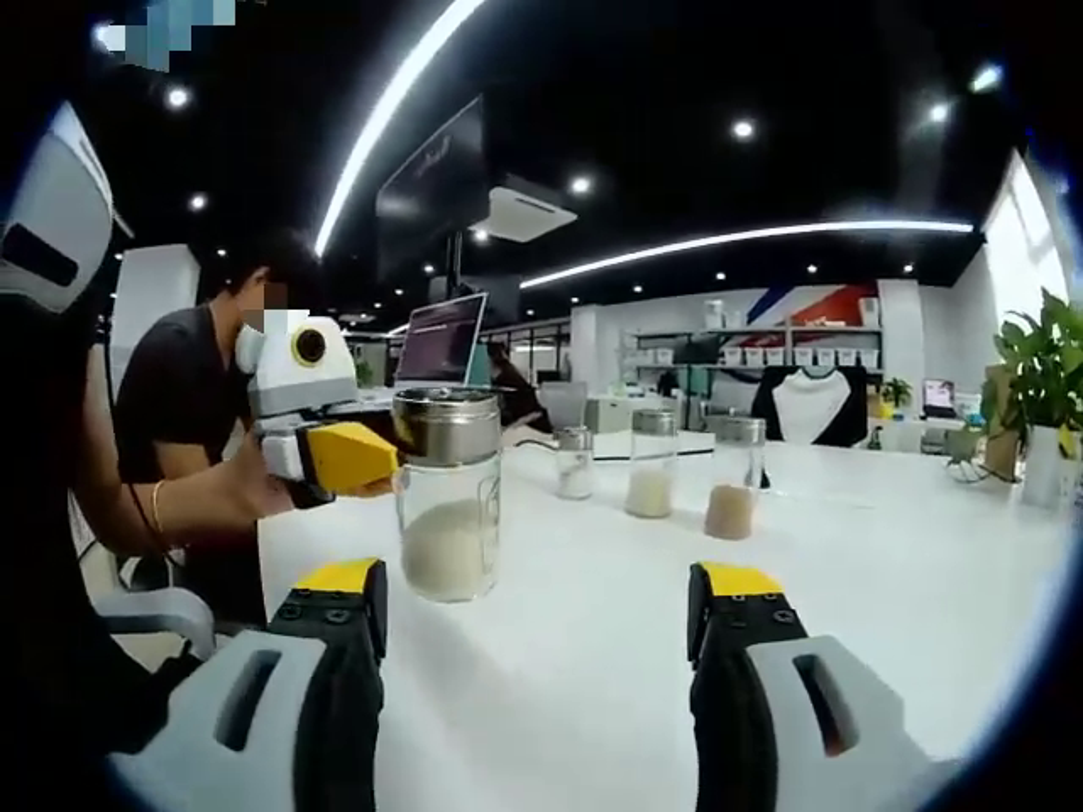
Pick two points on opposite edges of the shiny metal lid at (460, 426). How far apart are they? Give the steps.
True size ≈ 4.0 cm
Edge pixels: (395, 426), (500, 426)
Size in pixels = 500 - 395 = 105 px
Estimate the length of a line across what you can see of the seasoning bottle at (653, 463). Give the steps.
True size ≈ 4.9 cm
Edge pixels: (631, 461), (674, 465)
Size in pixels = sqrt((674 - 631)^2 + (465 - 461)^2) = 43 px
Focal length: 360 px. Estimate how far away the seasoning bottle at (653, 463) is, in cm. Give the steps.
Distance from the camera = focal length * true size / size in pixels = 360 * 4.9 / 43 = 41.0 cm
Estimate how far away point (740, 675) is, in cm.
4.8
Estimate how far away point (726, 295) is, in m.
4.995
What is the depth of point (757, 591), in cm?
7.5
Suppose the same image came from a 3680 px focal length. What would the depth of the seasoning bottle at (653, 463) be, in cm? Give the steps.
Distance from the camera = focal length * true size / size in pixels = 3680 * 4.9 / 43 = 419.3 cm
